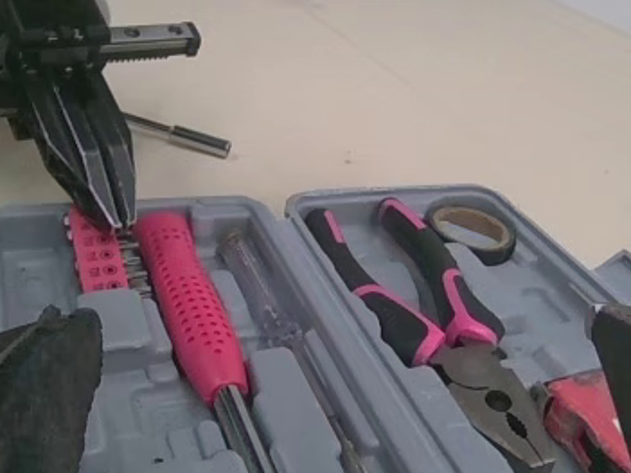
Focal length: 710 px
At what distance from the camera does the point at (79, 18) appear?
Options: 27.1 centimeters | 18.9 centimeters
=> 27.1 centimeters
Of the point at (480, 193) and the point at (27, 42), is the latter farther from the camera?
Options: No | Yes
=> No
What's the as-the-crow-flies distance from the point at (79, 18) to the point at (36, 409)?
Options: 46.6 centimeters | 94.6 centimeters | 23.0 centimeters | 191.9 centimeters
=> 23.0 centimeters
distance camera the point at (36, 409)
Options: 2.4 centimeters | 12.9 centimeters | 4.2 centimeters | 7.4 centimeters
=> 7.4 centimeters
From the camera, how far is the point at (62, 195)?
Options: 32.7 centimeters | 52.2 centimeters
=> 32.7 centimeters
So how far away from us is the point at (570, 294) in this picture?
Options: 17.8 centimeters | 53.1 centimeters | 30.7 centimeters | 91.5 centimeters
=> 30.7 centimeters
